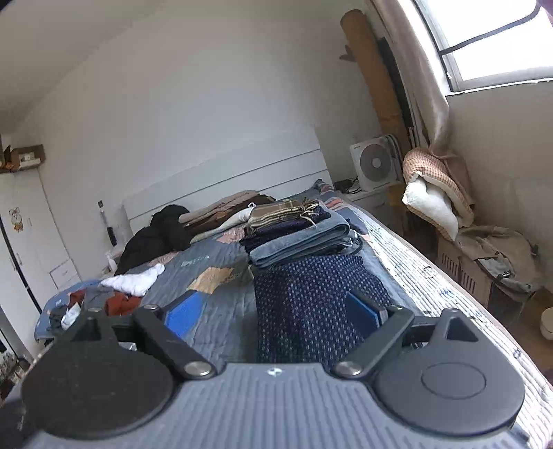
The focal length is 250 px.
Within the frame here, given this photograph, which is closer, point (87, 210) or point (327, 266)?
point (327, 266)

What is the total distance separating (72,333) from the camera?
0.208 feet

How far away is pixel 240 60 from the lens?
5.475ft

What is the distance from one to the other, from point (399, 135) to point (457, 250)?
3.172 feet

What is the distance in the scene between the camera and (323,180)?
72.06 inches

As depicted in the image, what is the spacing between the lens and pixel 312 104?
173.8 cm

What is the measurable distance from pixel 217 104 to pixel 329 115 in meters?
0.85

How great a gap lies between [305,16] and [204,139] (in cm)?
133.4

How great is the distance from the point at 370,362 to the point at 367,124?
201.3 centimetres

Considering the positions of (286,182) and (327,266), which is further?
(286,182)

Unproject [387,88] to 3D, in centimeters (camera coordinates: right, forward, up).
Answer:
(75.1, 139.4, 95.4)

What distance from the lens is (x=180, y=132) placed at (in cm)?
182.7

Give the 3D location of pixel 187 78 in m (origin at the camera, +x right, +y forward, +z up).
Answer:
(-0.692, 1.715, 1.226)

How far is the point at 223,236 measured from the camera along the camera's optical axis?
5.041ft

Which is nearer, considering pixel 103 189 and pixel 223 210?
pixel 223 210

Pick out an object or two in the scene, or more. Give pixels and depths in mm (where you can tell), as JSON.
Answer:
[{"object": "bag", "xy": [498, 255]}, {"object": "fan", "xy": [374, 162], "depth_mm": 1557}]

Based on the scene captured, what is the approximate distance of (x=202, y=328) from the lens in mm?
697

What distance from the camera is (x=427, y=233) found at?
3.775 ft
